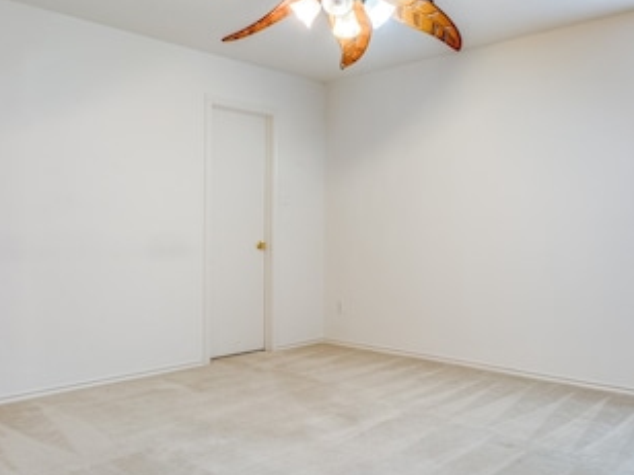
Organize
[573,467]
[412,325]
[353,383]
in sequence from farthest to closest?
[412,325] → [353,383] → [573,467]

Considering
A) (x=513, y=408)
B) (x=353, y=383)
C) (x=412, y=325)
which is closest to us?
(x=513, y=408)

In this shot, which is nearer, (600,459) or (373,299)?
(600,459)

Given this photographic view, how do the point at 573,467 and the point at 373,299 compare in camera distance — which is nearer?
the point at 573,467

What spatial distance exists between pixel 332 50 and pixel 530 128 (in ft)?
5.47

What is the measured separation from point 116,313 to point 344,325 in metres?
2.11

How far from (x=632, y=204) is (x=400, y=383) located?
1998 millimetres

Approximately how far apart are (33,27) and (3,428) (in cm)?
248

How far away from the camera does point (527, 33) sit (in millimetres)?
4166

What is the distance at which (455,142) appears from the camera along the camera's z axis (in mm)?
4716

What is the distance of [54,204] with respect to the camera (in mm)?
4126

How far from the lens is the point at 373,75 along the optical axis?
17.6 ft

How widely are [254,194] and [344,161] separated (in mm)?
922

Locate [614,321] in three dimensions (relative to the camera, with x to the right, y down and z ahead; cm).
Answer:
(200, 56, 381)

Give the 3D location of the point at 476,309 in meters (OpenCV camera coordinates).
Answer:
(1.27, 0.56, 4.59)

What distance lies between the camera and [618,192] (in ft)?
12.4

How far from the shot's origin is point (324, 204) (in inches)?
229

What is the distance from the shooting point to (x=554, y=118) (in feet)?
13.4

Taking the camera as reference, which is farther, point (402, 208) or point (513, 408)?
point (402, 208)

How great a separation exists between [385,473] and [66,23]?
11.6 feet

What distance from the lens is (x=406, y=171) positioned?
509 centimetres

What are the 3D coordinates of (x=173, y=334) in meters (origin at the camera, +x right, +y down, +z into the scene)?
(-1.07, 0.74, 4.71)

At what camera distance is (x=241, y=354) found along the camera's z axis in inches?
207
